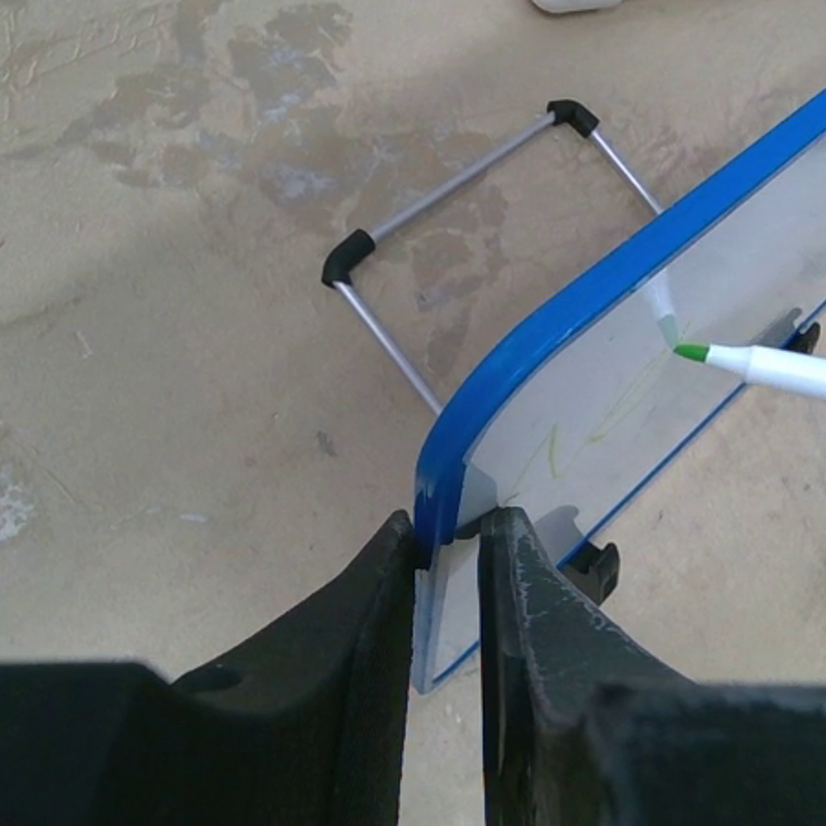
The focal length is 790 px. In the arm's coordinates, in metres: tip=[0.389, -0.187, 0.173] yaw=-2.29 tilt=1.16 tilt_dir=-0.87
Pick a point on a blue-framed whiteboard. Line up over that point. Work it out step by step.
Blue-framed whiteboard: at (538, 423)
Where the gripper would land: (461, 521)
Gap right in the image: about 0.004 m
Gap up in the image: about 0.011 m
Image right, in the arm's axes = (cos(yaw), sin(yaw)) = (cos(-2.29), sin(-2.29)) = (-0.659, -0.752)
Image up, in the arm's axes = (-sin(yaw), cos(yaw)) = (0.752, -0.659)
Move = gap right * image right + gap up * image up = 0.004 * (-0.659, -0.752) + 0.011 * (0.752, -0.659) = (0.006, -0.010) m
New position = tip + move = (0.389, -0.187) + (0.006, -0.010) = (0.395, -0.197) m
Length of the move = sqrt(0.006^2 + (-0.010)^2) = 0.012 m
Lined up to begin with (within 0.02 m)? 0.012 < 0.02, so yes
